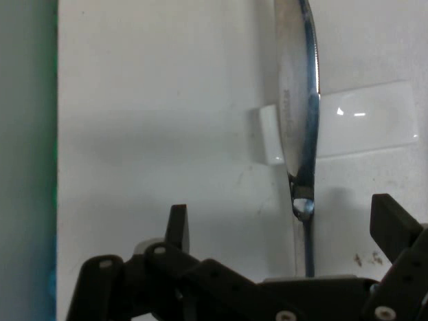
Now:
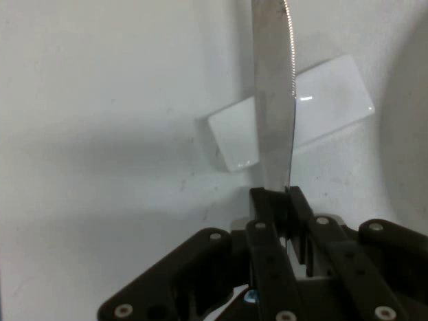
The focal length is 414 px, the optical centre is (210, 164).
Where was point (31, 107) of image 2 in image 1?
[100, 95]
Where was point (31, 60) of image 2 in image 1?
[103, 50]
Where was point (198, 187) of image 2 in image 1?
[254, 181]
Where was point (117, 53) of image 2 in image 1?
[185, 49]
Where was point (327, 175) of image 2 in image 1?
[384, 179]
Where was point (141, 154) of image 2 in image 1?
[202, 146]
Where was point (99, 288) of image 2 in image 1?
hidden
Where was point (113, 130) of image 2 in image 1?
[176, 121]
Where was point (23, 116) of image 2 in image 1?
[92, 103]
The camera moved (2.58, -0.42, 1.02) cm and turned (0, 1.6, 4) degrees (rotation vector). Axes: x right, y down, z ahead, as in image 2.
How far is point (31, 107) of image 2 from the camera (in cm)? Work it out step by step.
Match in image 1: (100, 95)
Lens distortion: small
With the camera's turn undone = (100, 95) rotated by (0, -1.6, -4) degrees = (83, 103)
Disparity in x = 83 - 31 = 52 px
Pixels from centre = 83 - 210 = -127 px
Depth = (focal length * move right - pixels from centre * move ahead) / disparity = (414 * 2.58 - (-127) * 1.02) / 52 = (1068.12 - (-129.54)) / 52 = 1197.66 / 52 = 23.0 cm
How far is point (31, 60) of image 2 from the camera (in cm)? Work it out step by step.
Match in image 1: (103, 50)
Lens distortion: small
With the camera's turn undone = (103, 50) rotated by (0, -1.6, -4) degrees = (83, 57)
Disparity in x = 83 - 31 = 52 px
Pixels from centre = 83 - 210 = -127 px
Depth = (focal length * move right - pixels from centre * move ahead) / disparity = (414 * 2.58 - (-127) * 1.02) / 52 = (1068.12 - (-129.54)) / 52 = 1197.66 / 52 = 23.0 cm
